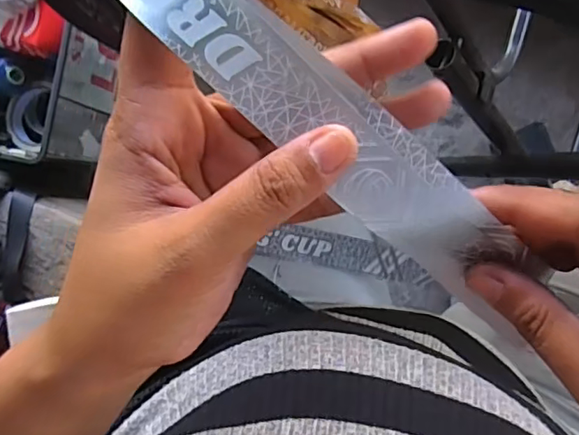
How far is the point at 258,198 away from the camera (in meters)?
0.157

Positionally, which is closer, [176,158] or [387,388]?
[176,158]

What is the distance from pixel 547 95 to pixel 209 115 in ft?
2.956

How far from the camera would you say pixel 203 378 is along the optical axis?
1.016 feet

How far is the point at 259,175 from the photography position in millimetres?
159

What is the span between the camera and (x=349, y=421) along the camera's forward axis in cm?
26.3

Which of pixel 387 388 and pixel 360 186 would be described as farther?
pixel 387 388

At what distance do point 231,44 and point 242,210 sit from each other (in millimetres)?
49

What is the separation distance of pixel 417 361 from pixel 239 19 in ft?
0.685

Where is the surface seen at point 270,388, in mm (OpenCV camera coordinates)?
(-9, 85, 283)

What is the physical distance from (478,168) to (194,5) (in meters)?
0.462

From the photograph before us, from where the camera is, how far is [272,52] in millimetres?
162

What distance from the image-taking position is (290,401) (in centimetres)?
27.4

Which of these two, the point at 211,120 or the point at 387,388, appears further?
the point at 387,388

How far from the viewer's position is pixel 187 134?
0.183m

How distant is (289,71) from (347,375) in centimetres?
17.4

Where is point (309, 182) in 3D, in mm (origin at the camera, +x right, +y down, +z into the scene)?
(6, -11, 159)

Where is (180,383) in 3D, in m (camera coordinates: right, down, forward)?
(-0.060, 0.092, 0.318)

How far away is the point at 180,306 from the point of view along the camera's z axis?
6.56 inches

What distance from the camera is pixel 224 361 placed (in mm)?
312
